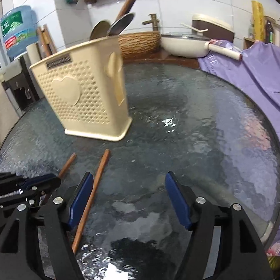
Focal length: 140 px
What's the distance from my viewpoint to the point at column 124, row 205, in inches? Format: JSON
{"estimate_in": 5.8}
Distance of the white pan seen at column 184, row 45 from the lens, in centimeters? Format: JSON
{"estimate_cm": 51.3}
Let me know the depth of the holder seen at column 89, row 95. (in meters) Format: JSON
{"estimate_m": 0.165}
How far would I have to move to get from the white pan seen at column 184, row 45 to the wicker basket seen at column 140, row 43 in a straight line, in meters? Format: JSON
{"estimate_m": 0.234}
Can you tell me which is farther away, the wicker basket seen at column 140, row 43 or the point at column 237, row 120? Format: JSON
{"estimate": "wicker basket seen at column 140, row 43"}
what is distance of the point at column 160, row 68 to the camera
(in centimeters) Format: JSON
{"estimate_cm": 48.4}
